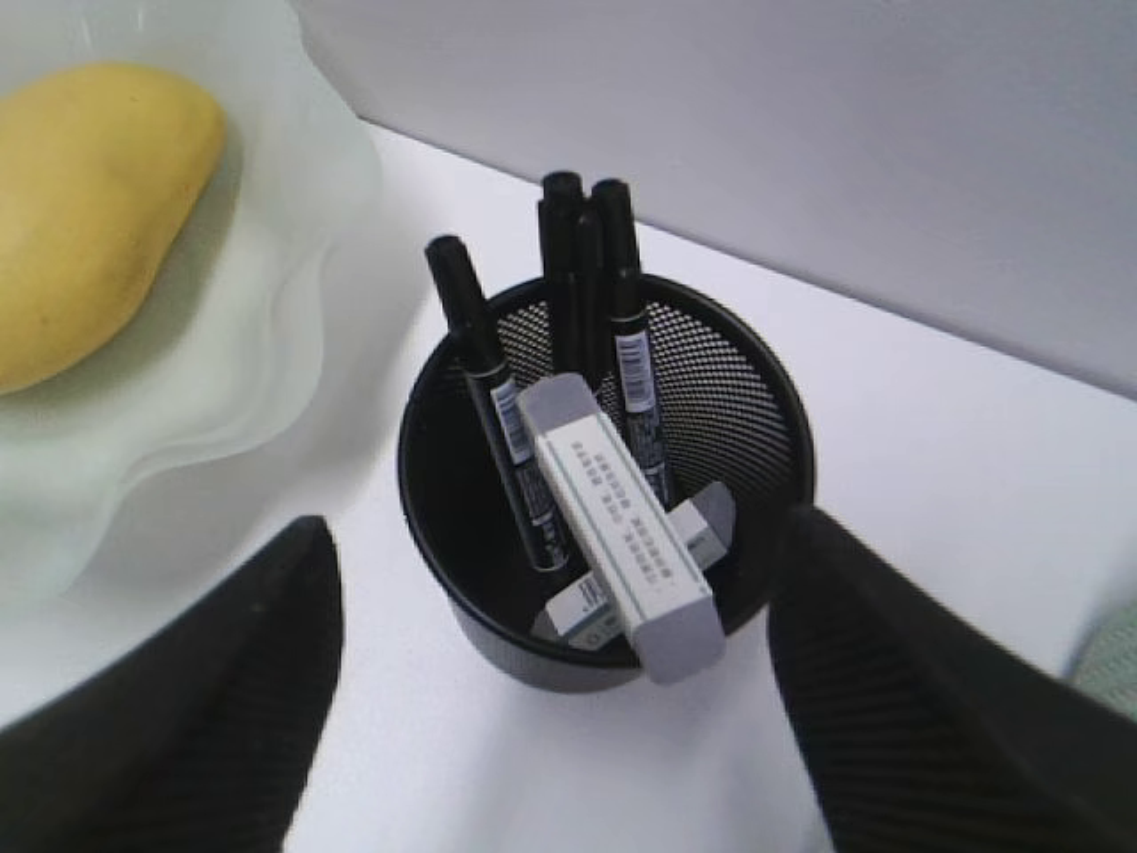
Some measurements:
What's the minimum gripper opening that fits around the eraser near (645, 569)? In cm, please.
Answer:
1.7
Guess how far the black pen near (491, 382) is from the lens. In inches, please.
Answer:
7.0
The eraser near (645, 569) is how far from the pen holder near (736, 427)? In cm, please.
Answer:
5.6
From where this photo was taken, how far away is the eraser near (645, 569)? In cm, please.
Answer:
15.7
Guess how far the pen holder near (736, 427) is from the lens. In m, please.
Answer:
0.201
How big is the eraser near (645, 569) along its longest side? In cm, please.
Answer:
6.5
